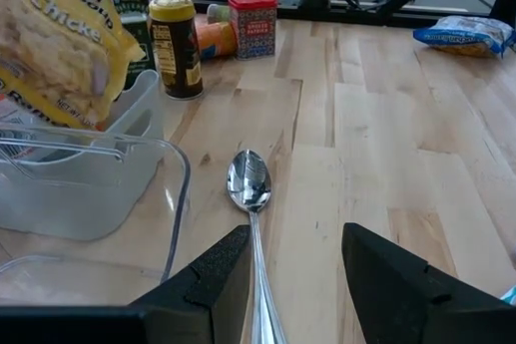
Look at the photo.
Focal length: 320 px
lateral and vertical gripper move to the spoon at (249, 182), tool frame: left by 27 mm, down by 40 mm
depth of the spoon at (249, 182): 273 mm
